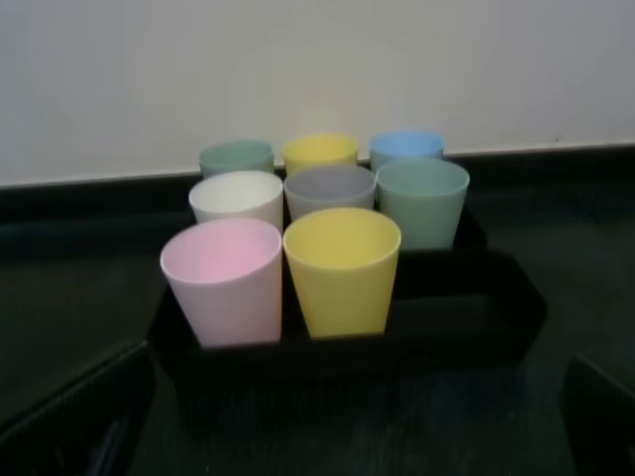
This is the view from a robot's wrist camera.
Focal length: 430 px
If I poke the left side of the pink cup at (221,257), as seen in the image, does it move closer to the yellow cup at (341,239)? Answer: yes
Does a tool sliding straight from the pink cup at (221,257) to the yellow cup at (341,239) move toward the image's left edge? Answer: no
